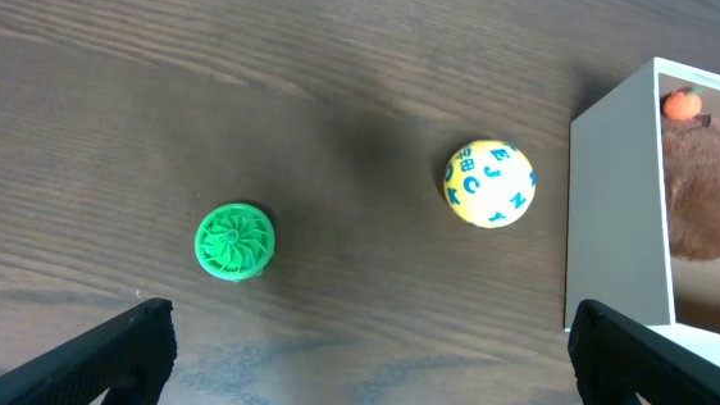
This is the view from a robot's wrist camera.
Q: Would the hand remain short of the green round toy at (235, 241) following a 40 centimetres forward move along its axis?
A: Nope.
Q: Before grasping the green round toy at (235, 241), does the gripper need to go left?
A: Yep.
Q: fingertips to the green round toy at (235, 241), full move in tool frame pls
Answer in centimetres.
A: 8.8 centimetres left, 9.0 centimetres down and 15.8 centimetres forward.
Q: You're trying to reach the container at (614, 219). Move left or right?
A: Right.
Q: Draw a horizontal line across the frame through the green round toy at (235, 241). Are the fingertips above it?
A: Nope.
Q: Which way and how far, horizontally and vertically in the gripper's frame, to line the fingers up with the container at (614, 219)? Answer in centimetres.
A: 17.3 centimetres right and 8.4 centimetres down.
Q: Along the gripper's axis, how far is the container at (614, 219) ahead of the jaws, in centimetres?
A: 17.6 centimetres.
